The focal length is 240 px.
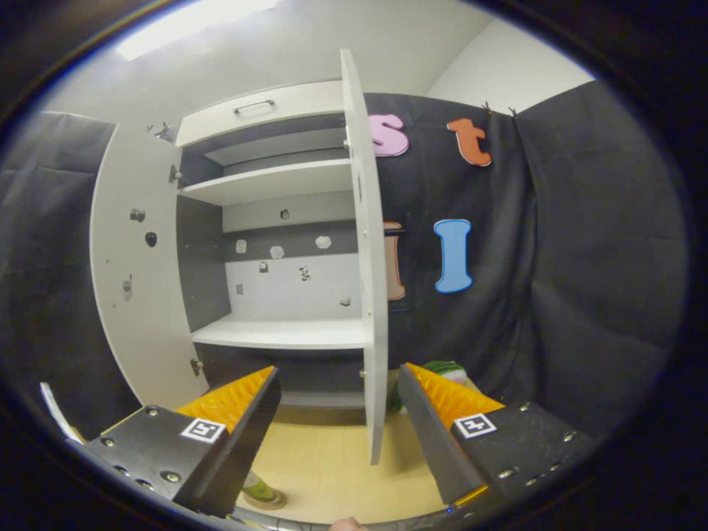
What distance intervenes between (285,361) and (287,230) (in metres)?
0.573

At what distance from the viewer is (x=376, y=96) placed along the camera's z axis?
2.591ft

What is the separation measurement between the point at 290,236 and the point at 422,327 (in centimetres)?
66.1

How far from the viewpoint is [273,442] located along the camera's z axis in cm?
48.0

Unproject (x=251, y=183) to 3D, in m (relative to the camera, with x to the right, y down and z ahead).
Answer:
(-0.260, -0.244, 0.537)

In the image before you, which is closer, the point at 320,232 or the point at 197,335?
the point at 197,335

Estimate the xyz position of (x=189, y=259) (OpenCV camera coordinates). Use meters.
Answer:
(-0.460, -0.021, 0.547)

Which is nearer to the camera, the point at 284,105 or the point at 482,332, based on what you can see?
the point at 284,105

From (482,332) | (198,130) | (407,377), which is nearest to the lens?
(407,377)

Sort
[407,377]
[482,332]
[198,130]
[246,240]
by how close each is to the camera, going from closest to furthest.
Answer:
[407,377]
[198,130]
[246,240]
[482,332]

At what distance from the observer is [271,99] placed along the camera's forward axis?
0.449 m

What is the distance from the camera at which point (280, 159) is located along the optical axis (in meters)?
0.728

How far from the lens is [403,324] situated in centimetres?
92.6

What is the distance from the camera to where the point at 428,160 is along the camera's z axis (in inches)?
32.74

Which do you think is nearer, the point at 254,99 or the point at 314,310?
the point at 254,99

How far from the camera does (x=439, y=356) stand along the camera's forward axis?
3.115 feet

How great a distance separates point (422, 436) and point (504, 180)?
111.2cm

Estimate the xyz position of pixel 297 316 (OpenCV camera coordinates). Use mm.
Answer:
(-198, 203, 800)

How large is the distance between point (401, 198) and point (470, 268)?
0.421 meters

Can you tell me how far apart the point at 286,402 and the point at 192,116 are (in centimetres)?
103.4

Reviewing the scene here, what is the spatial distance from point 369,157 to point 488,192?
87.1 centimetres

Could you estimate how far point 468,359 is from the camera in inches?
37.60

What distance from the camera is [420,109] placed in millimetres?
802
